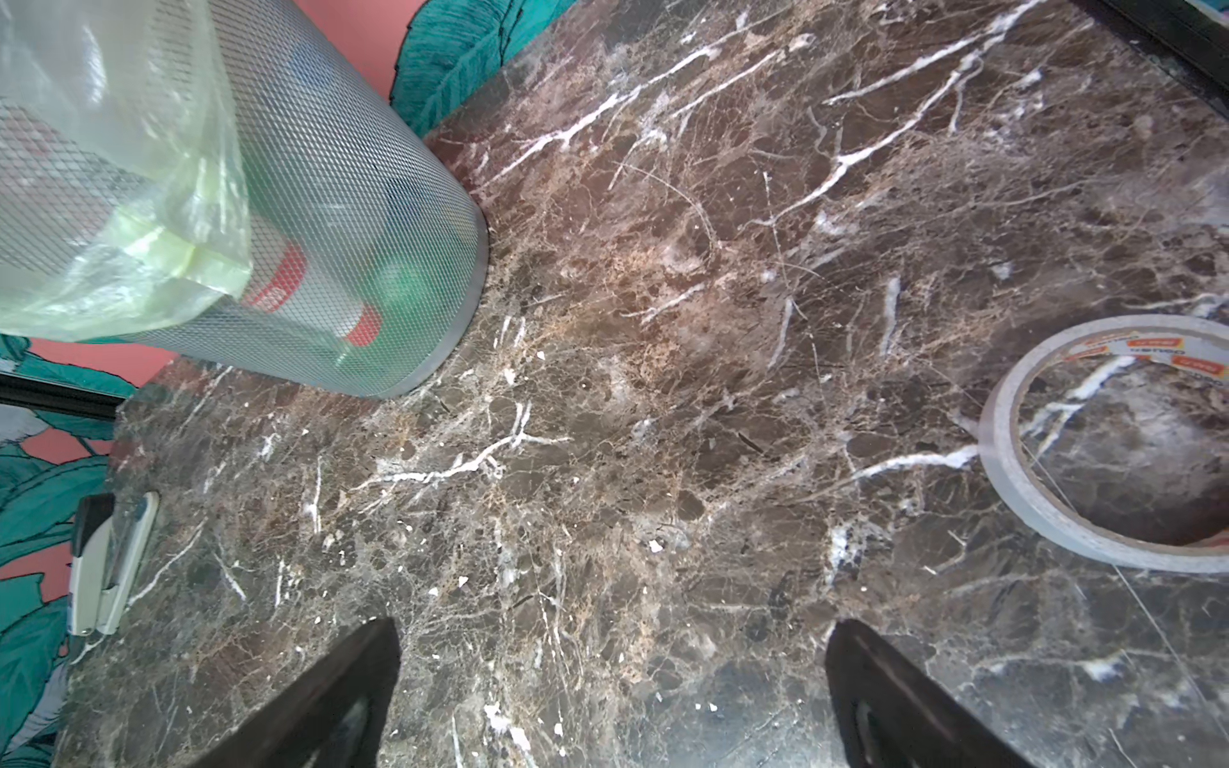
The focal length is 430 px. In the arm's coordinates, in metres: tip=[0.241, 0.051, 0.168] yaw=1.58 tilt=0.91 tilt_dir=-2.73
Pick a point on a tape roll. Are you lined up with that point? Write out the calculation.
Tape roll: at (1120, 337)
Spot straight below the gripper: (740, 595)
Offset right in the image ≈ 0.162 m
Offset up in the image ≈ 0.094 m
Image right, in the arm's axes = (cos(yaw), sin(yaw)) = (cos(1.58), sin(1.58)) = (-0.009, 1.000)
Image up, in the arm's axes = (-sin(yaw), cos(yaw)) = (-1.000, -0.009)
Move = offset right × image right + offset up × image up = 0.162 × (-0.009, 1.000) + 0.094 × (-1.000, -0.009) = (-0.095, 0.161) m
New position = tip + move = (0.241, 0.051) + (-0.095, 0.161) = (0.146, 0.212) m
Distance to move = √((-0.095)² + 0.161²) = 0.187 m
Lined up (within 0.02 m)? 0.187 ≥ 0.02, so no
